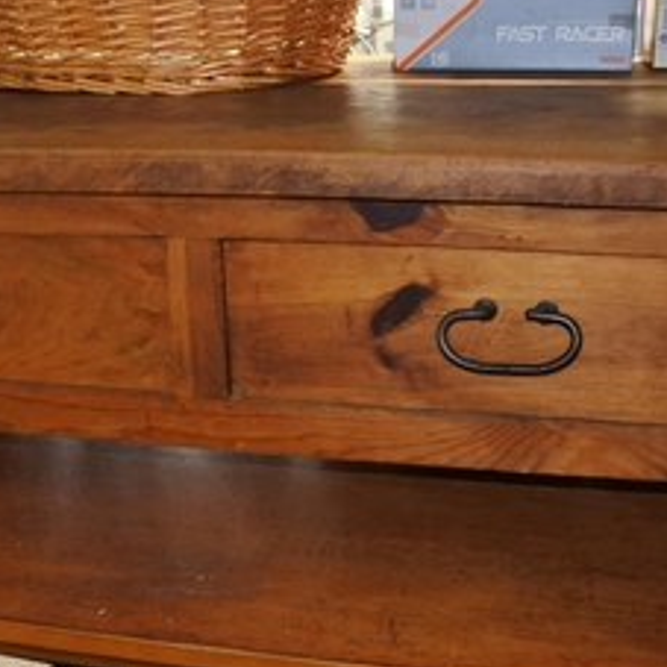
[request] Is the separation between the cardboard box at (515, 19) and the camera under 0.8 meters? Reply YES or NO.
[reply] NO
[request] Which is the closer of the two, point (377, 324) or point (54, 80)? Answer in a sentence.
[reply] Point (377, 324) is closest.
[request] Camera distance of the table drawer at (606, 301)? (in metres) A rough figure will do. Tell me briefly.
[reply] About 1.5 meters.
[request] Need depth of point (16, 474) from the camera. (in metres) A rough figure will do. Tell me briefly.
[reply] About 2.0 meters from the camera.
